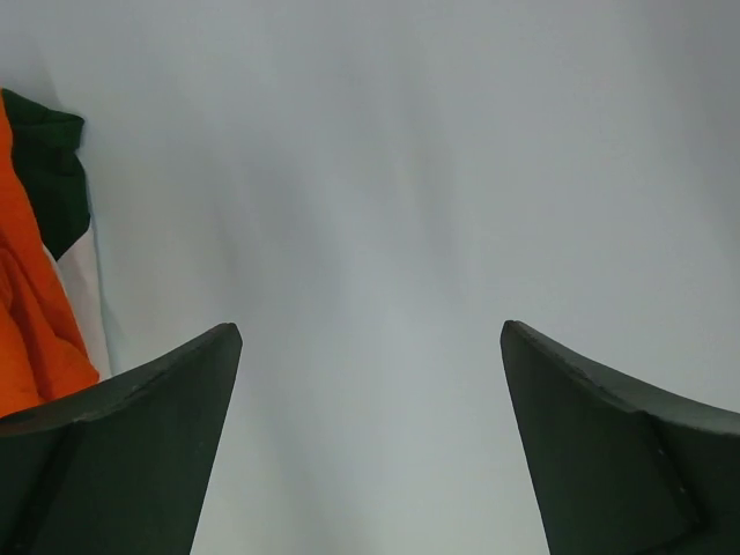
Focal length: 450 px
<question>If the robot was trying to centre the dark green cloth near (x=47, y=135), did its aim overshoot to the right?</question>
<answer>Yes.</answer>
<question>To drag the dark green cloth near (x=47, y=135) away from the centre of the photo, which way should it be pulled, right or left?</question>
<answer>Left.</answer>
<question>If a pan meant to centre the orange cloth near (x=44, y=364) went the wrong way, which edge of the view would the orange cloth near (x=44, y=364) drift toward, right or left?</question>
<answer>Left.</answer>
